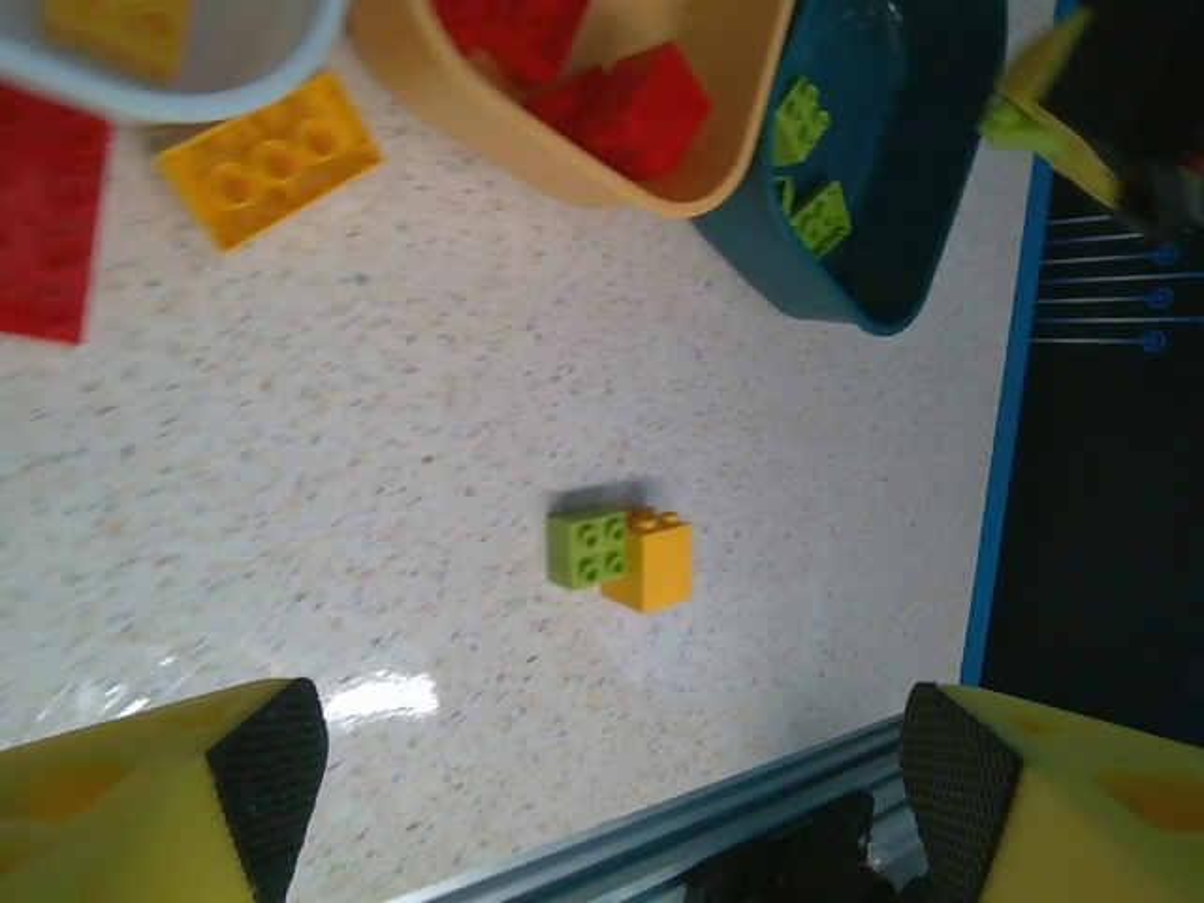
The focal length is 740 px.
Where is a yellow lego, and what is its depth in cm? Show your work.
Position in the image: (277, 158)
Edges: (188, 206), (354, 110)
Apparent size = sqrt((354 - 188)^2 + (206 - 110)^2) = 192 px
True size ≈ 6.2 cm
Depth = focal length * true size / apparent size = 740 * 6.2 / 192 = 23.9 cm
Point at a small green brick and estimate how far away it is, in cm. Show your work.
Position in the image: (587, 540)
Edges: (548, 549), (625, 549)
Apparent size = 625 - 548 = 77 px
True size ≈ 3.6 cm
Depth = focal length * true size / apparent size = 740 * 3.6 / 77 = 34.6 cm
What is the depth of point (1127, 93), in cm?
25.8
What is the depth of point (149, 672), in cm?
24.0
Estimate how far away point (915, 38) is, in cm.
44.9
